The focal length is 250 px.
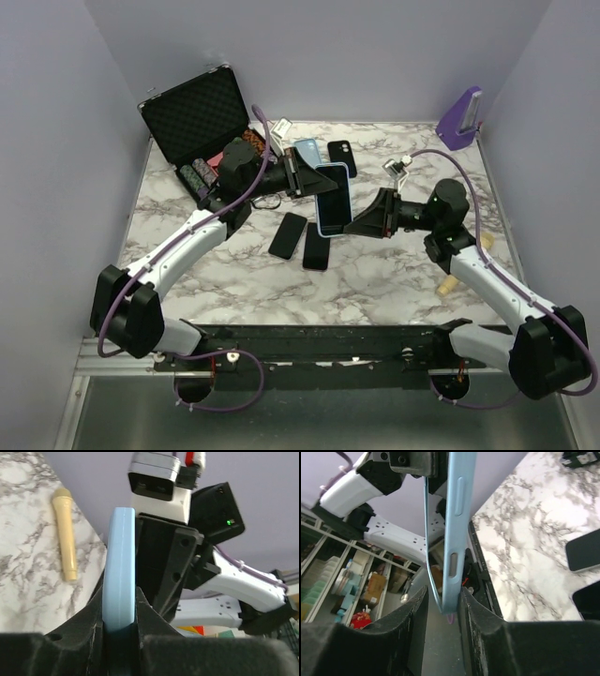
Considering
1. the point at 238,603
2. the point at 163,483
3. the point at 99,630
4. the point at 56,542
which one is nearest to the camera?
the point at 99,630

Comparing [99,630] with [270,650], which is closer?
[270,650]

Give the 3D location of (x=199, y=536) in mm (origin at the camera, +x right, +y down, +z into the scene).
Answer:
(49, -26, 242)

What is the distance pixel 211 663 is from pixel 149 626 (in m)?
0.055

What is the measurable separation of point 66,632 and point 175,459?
0.568 feet

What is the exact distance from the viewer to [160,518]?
24.5cm

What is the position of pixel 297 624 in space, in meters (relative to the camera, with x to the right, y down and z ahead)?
(1.434, 0.583, 2.466)

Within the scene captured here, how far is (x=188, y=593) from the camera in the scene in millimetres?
896

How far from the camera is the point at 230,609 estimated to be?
0.522 metres

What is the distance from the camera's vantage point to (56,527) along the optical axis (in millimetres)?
585

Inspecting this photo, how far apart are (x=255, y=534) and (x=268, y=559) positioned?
0.104 metres

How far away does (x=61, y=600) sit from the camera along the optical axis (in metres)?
0.528

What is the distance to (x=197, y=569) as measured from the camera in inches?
13.74

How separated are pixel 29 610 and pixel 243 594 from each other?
0.389 m

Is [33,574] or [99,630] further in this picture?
[33,574]

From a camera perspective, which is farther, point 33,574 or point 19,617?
point 33,574

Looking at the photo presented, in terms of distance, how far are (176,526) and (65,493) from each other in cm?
44.7

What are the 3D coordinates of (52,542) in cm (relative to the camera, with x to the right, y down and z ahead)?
(-22.6, -5.1, 56.1)

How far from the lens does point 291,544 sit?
2.424 ft

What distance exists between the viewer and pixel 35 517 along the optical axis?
1.752ft

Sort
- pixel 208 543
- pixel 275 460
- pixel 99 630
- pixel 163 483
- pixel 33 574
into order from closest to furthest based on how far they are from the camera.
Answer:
pixel 99 630 < pixel 163 483 < pixel 208 543 < pixel 33 574 < pixel 275 460

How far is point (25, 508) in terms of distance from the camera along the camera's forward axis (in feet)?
1.692

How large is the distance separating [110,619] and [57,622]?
1.497 ft
